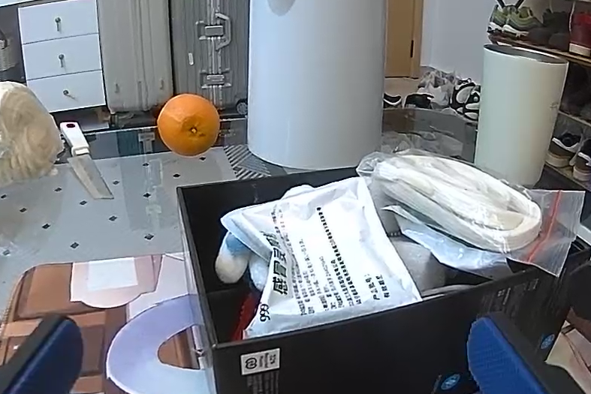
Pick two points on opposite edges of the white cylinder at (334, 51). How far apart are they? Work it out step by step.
Real size ≈ 13.4 cm
Edge pixels: (249, 50), (385, 53)
Size in the image = √((385 - 249)² + (53 - 50)²) = 136 px
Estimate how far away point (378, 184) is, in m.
0.228
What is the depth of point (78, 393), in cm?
19.3
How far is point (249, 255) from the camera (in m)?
0.209
